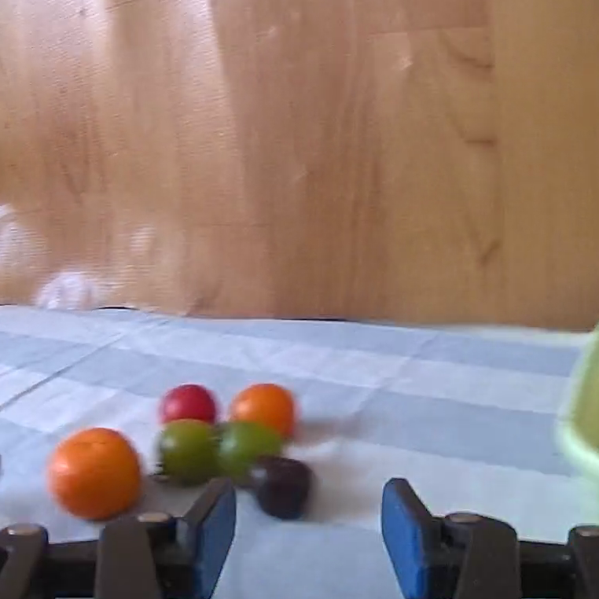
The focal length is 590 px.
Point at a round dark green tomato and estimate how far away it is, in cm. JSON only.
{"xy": [185, 443], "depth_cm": 24.6}
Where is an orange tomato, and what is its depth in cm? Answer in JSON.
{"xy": [93, 468], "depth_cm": 22.1}
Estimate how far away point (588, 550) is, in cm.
8.0
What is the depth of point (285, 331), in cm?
45.0
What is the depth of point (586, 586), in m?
0.069
